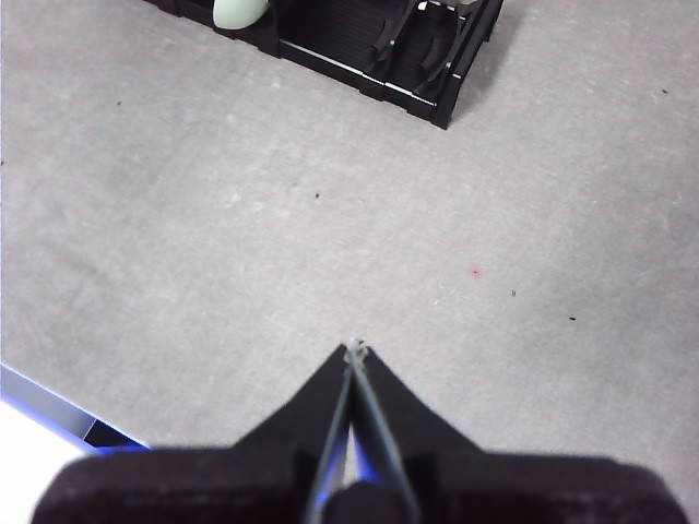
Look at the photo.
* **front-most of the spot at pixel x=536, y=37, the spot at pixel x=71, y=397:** The spot at pixel x=71, y=397
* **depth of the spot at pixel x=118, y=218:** 450 mm
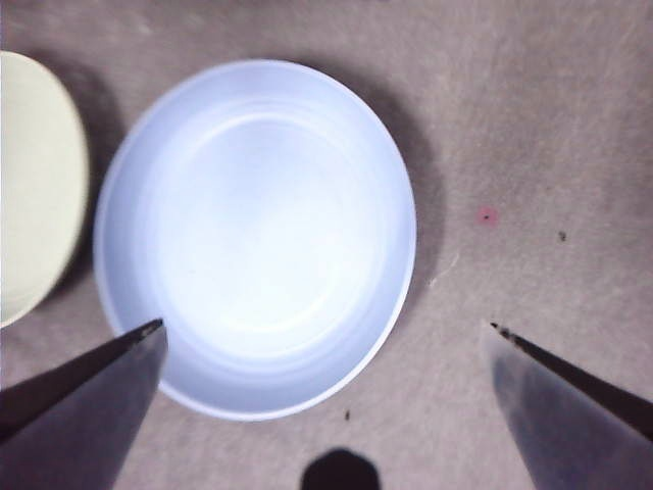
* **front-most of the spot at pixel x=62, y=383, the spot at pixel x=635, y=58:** The spot at pixel x=62, y=383
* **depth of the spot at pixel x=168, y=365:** 293 mm
